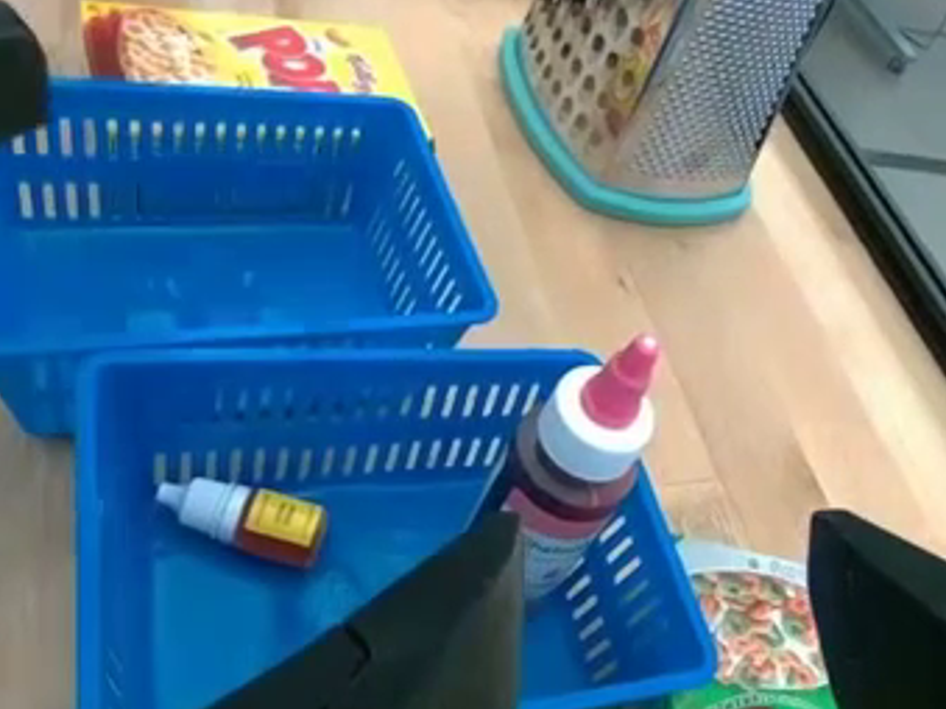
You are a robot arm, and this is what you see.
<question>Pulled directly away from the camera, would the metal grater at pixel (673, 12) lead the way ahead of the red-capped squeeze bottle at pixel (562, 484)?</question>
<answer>Yes.</answer>
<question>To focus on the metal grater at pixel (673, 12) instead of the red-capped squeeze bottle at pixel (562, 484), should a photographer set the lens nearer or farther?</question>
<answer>Farther.</answer>
